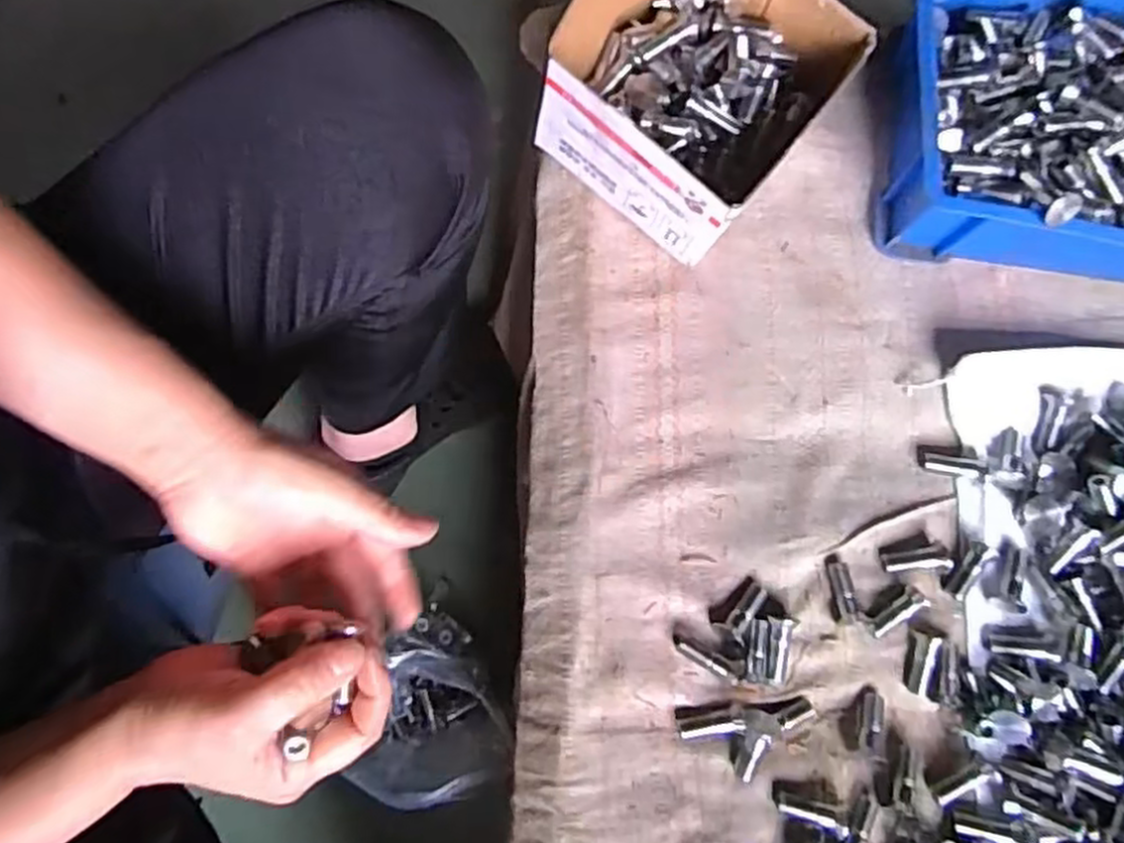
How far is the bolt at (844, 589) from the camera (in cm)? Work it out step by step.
Opposite edges: (836, 554), (847, 623)
Physical size ≈ 4.0 cm
Size in pixels = √((847 - 836)² + (623 - 554)²) = 70 px
Focal length ≈ 780 px
Distance = focal length · physical size / size in pixels = 780 · 4.0 / 70 = 44.6 cm
